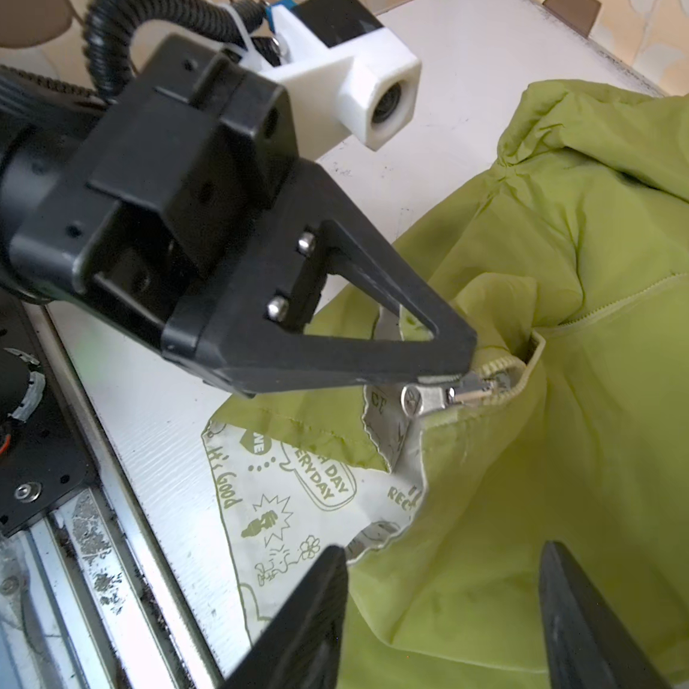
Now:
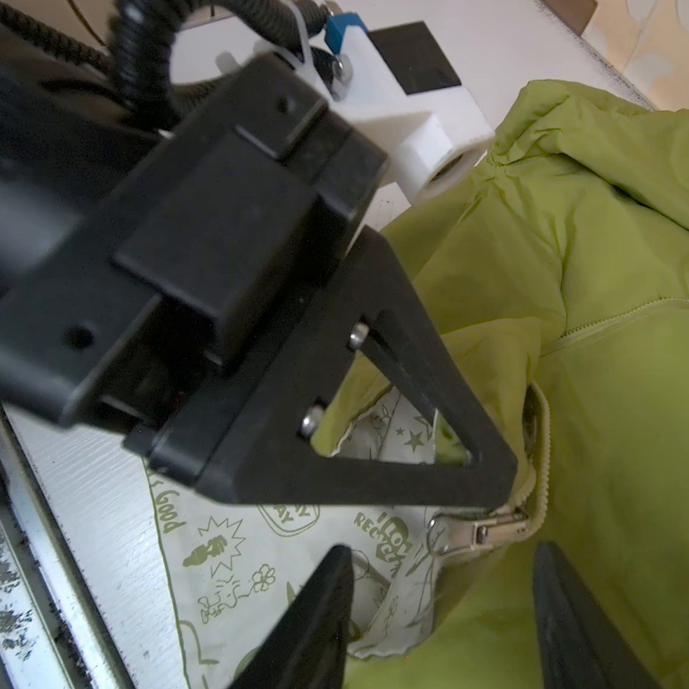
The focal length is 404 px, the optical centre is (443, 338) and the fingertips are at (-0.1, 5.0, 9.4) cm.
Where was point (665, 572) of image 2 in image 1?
out of view
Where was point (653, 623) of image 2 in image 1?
[680, 586]
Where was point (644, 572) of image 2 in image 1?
[670, 537]
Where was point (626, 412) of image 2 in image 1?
[646, 386]
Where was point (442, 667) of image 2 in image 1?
[476, 622]
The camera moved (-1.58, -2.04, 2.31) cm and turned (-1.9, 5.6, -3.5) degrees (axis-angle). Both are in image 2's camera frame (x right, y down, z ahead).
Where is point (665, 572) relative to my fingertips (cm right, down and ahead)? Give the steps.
In image 1: out of view, so can't triangulate
Estimated depth ≈ 27.5 cm
Right of the camera ≈ 15.1 cm
Down from the camera ≈ 15.0 cm
Offset = (right, down, depth) - fingertips = (15.1, 15.0, 27.5) - (-0.1, 5.0, 9.4) = (15.2, 10.0, 18.1) cm
Is that point where the fingertips would close? no
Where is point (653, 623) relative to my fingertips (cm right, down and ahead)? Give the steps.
In image 1: (680, 586)
Lens distortion: small
Without the rotation = (680, 586) rotated by (1.9, -5.6, 3.5) degrees = (612, 569)
Disparity in y = 569 - 623 = -54 px
Pixels from centre = 569 - 338 = 231 px
Depth = (focal length * move down - pixels from centre * move ahead) / disparity = (404 * (-2.04) - 231 * 2.31) / (-54) = (-824.16 - 533.61) / (-54) = -1357.77 / (-54) = 25.1 cm
Right of the camera ≈ 13.0 cm
Down from the camera ≈ 16.6 cm
Offset = (right, down, depth) - fingertips = (13.0, 16.6, 25.1) - (-0.1, 5.0, 9.4) = (13.1, 11.6, 15.7) cm
Is that point where the fingertips would close? no
